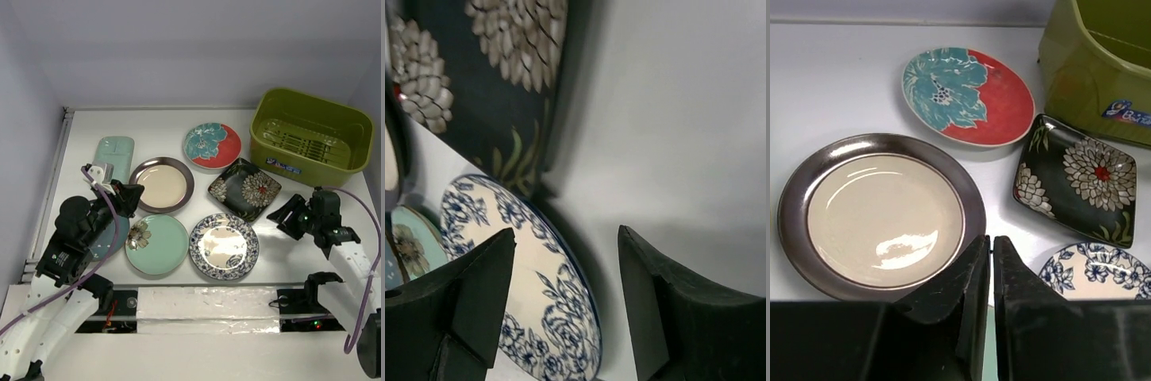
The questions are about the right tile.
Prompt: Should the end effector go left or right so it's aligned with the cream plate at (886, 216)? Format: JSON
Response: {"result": "left"}

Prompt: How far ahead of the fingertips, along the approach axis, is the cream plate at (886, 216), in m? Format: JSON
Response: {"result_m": 0.166}

